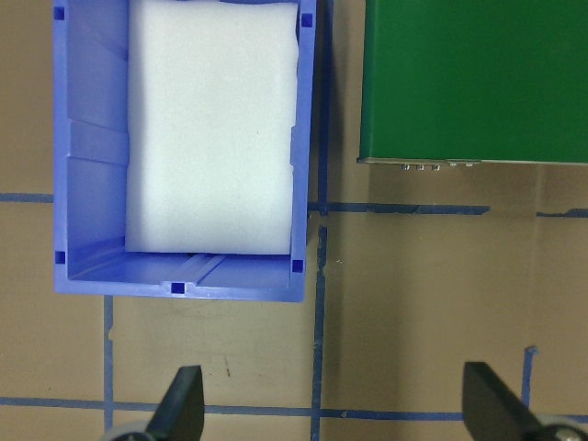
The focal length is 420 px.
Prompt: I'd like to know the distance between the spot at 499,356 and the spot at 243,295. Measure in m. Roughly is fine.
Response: about 0.32 m

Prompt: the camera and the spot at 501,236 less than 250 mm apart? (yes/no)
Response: no

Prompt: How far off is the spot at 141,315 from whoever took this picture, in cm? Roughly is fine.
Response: about 48 cm

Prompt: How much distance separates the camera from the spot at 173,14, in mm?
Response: about 425 mm

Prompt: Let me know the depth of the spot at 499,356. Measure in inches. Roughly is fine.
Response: about 19 in

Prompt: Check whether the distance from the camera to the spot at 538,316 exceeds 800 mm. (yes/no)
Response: no

